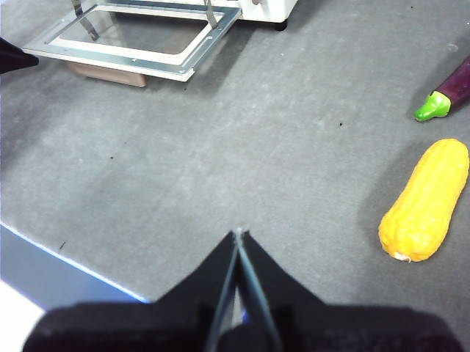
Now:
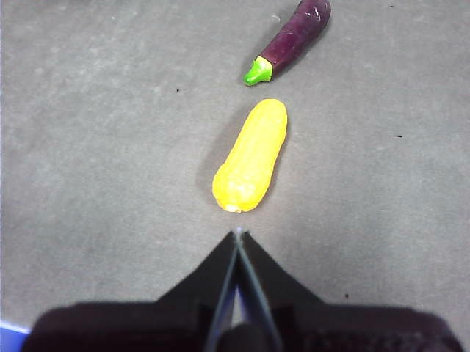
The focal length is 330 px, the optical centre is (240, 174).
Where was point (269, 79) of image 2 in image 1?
[444, 115]
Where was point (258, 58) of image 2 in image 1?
[435, 93]
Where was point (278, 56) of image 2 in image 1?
[459, 90]
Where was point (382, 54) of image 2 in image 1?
out of view
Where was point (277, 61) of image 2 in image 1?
[457, 97]
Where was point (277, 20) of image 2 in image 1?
[455, 49]
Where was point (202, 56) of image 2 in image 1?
[367, 89]
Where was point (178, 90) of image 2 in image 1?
[341, 124]
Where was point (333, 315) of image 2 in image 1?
on the gripper
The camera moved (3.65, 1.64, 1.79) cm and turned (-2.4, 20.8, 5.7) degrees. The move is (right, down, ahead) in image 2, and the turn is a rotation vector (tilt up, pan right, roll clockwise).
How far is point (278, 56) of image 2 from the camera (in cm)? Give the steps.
In image 1: (459, 90)
Lens distortion: small
Without the rotation = (459, 90) rotated by (2.4, -20.8, -5.7) degrees = (308, 75)
Shift in x = 308 - 278 = 30 px
Pixels from centre = 308 - 240 = 68 px
Depth = (focal length × move right - pixels from centre × move ahead) / shift = (330 × 3.65 - 68 × 1.79) / 30 = (1204.5 - 121.72) / 30 = 1082.78 / 30 = 36.1 cm
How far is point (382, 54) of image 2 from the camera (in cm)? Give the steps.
In image 1: out of view, so can't triangulate
Depth ≈ 42.3 cm
